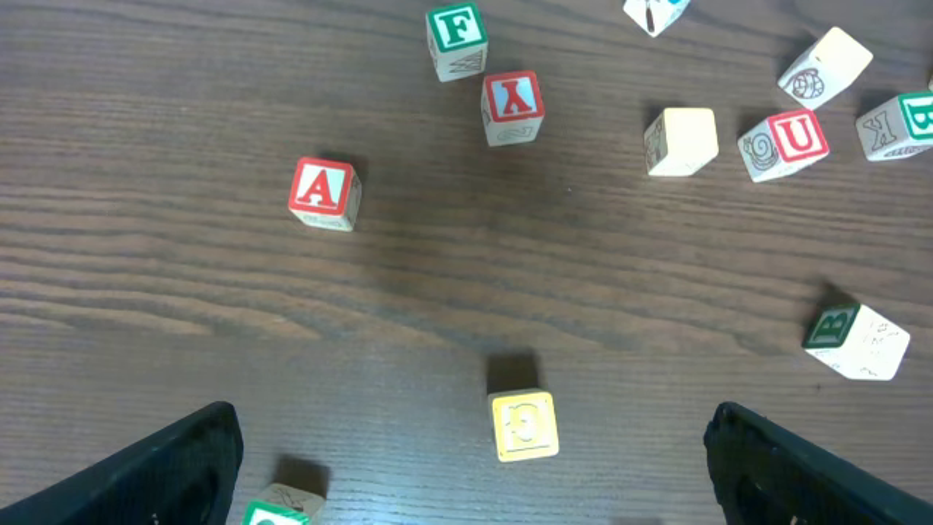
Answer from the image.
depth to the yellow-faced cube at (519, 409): 23.4 centimetres
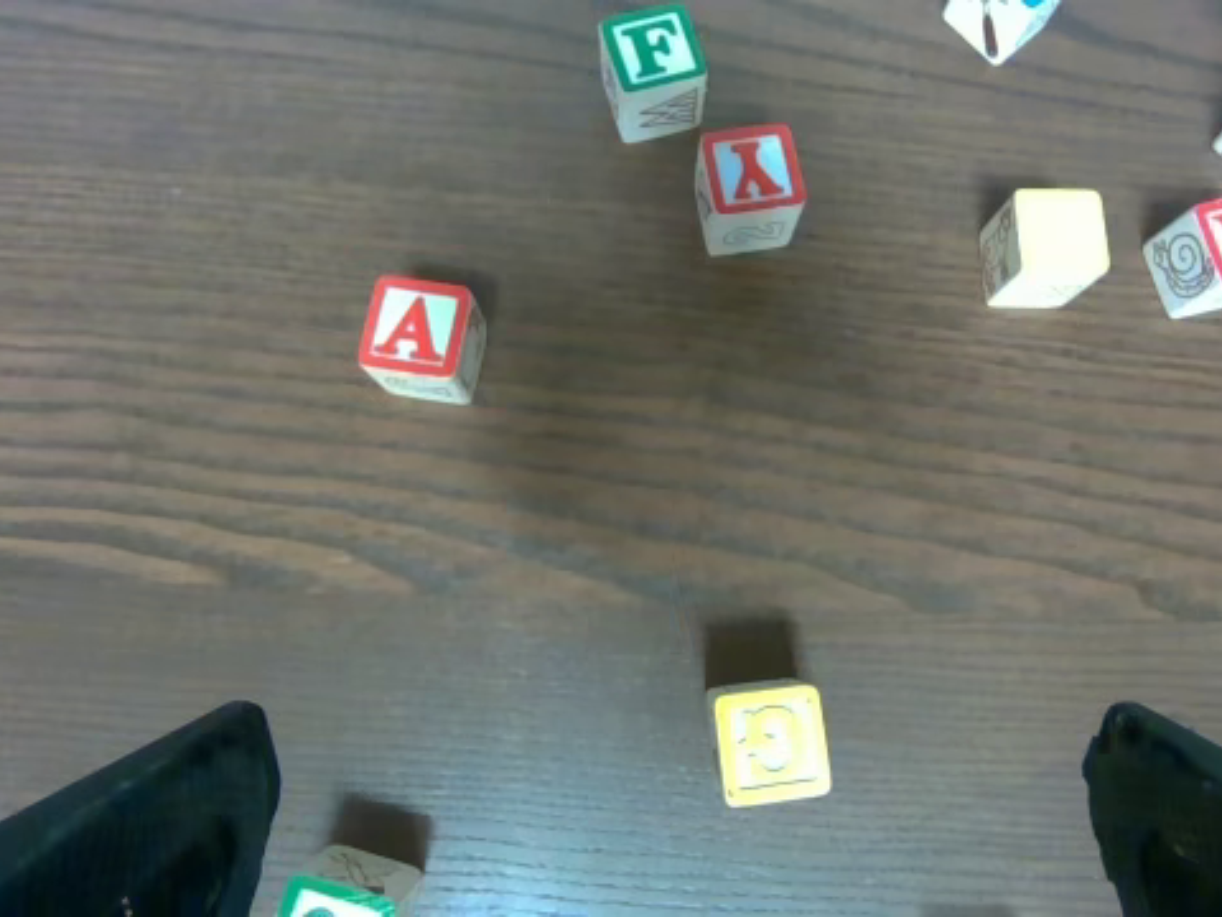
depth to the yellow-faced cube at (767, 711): 23.3 centimetres
